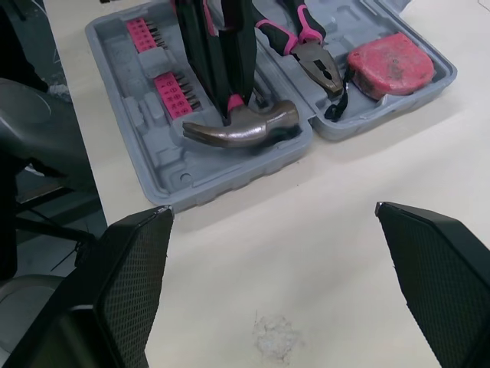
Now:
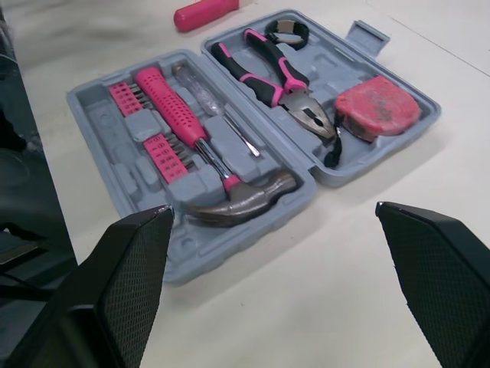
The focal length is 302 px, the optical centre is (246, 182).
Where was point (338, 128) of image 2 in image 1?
[347, 83]
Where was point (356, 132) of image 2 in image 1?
[364, 89]
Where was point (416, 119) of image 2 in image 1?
[429, 80]
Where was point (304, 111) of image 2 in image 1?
[315, 62]
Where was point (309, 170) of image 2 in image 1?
[309, 120]
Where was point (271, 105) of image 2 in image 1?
[283, 53]
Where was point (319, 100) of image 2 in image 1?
[332, 54]
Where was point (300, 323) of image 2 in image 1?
[279, 258]
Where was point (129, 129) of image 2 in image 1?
[141, 65]
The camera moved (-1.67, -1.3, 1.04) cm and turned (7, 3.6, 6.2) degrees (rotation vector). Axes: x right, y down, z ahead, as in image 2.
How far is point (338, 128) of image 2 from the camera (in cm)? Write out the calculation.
Match in image 1: (347, 83)
Lens distortion: small
With the camera's turn undone = (347, 83) rotated by (-7, -3.6, -6.2) degrees = (315, 115)
Disparity in x = 315 - 338 = -23 px
Pixels from centre = 315 - 246 = 69 px
Depth = (focal length * move right - pixels from centre * move ahead) / disparity = (302 * (-1.67) - 69 * 1.04) / (-23) = (-504.34 - 71.76) / (-23) = -576.1 / (-23) = 25.0 cm
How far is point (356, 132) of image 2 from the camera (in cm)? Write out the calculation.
Match in image 1: (364, 89)
Lens distortion: small
With the camera's turn undone = (364, 89) rotated by (-7, -3.6, -6.2) degrees = (331, 119)
Disparity in x = 331 - 356 = -25 px
Pixels from centre = 331 - 246 = 85 px
Depth = (focal length * move right - pixels from centre * move ahead) / disparity = (302 * (-1.67) - 85 * 1.04) / (-25) = (-504.34 - 88.4) / (-25) = -592.74 / (-25) = 23.7 cm
